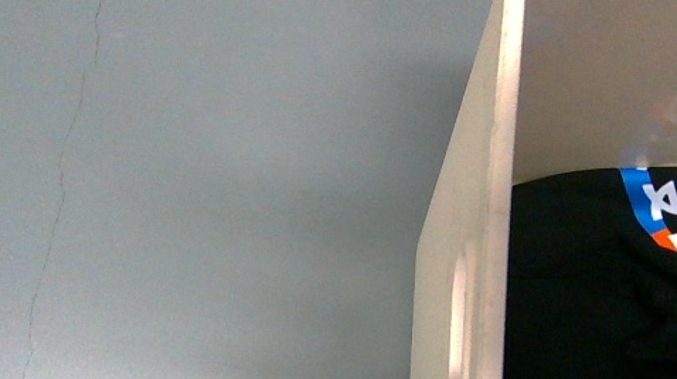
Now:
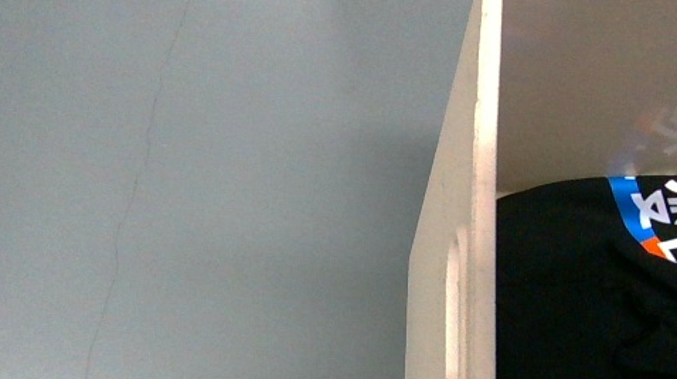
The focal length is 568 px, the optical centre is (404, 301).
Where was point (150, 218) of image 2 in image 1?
[104, 132]
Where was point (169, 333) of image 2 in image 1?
[131, 277]
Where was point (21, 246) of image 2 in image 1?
out of view
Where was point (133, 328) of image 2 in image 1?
[87, 272]
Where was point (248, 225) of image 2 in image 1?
[228, 140]
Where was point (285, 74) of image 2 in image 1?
out of view
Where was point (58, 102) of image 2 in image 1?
out of view
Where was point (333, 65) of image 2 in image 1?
out of view
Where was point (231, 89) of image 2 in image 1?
out of view
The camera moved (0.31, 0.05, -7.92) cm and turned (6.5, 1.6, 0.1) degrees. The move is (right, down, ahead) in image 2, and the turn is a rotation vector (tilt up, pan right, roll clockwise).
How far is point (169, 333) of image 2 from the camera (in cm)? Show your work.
Same point in image 1: (131, 277)
Lens distortion: small
Corrected for the turn = (131, 277) rotated by (-6.5, -1.6, -0.1) degrees = (111, 342)
Disparity in x = 111 - 169 = -58 px
Pixels from centre = 111 - 404 = -293 px
Depth = (focal length * move right - pixels from centre * move ahead) / disparity = (568 * 0.31 - (-293) * (-7.92)) / (-58) = (176.08 - 2320.56) / (-58) = -2144.48 / (-58) = 37.0 cm
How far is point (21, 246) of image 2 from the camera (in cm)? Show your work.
Same point in image 1: out of view, so can't triangulate
Depth by eye ~ 37.0 cm
